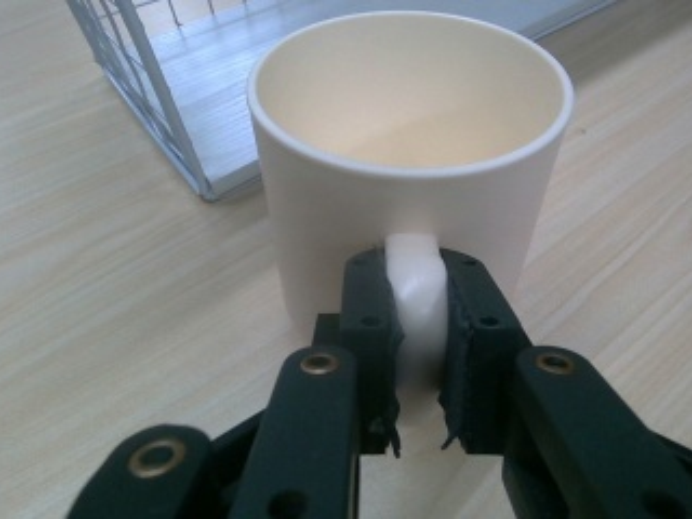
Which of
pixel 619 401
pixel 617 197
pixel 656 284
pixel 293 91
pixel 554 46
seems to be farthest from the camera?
pixel 554 46

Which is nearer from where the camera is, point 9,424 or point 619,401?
point 619,401

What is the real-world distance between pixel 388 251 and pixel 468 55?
4.04 inches

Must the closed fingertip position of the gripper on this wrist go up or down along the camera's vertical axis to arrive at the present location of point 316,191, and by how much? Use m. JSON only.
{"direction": "up", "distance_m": 0.023}

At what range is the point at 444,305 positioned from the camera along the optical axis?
0.09 metres

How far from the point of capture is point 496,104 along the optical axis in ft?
0.55

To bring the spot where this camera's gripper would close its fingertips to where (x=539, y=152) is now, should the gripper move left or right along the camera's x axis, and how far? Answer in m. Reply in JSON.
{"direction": "right", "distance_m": 0.026}

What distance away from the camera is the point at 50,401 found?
180 mm

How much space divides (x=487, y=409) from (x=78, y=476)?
0.15 meters

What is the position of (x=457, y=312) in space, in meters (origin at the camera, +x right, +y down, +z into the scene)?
(0.020, 0.009, 0.083)

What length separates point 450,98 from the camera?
178mm

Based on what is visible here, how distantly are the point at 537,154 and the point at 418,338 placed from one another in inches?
1.83

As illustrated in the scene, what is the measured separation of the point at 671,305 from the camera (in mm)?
185

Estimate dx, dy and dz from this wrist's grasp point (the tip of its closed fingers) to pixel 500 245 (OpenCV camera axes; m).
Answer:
(0.027, -0.011, 0.010)

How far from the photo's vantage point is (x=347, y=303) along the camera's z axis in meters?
0.08

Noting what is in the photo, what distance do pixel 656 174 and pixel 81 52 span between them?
37.3 centimetres

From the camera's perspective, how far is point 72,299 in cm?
20.7

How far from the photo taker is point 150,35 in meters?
0.34

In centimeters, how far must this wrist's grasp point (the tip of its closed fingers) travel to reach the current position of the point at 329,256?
2.4

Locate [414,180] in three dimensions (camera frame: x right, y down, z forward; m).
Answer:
(0.014, -0.016, 0.093)

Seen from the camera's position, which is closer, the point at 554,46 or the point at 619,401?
the point at 619,401

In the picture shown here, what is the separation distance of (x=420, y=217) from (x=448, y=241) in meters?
0.01

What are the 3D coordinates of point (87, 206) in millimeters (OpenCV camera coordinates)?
(-130, -27, 242)

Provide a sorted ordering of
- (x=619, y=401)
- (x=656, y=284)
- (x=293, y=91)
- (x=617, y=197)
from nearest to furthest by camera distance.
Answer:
(x=619, y=401) < (x=293, y=91) < (x=656, y=284) < (x=617, y=197)

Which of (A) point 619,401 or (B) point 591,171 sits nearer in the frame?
(A) point 619,401

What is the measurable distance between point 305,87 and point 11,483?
0.555 ft

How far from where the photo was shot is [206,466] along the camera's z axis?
5.8 cm
